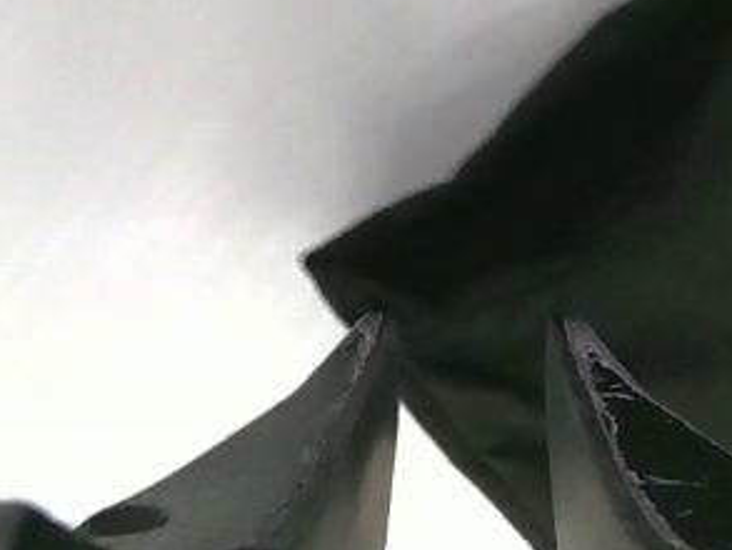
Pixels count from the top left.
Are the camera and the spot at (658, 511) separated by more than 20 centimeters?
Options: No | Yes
No
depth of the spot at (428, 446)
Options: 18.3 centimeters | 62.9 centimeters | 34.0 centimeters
18.3 centimeters
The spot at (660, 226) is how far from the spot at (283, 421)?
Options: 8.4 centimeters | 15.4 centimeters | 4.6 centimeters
8.4 centimeters
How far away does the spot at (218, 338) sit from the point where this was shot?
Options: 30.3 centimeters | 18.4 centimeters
18.4 centimeters
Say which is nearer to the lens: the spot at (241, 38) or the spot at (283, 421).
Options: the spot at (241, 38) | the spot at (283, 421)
the spot at (283, 421)
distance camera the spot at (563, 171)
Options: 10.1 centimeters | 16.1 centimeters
16.1 centimeters
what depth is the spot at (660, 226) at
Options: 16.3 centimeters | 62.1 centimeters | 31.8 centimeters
16.3 centimeters
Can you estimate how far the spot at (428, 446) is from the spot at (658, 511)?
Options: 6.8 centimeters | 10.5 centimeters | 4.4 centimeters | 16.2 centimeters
10.5 centimeters
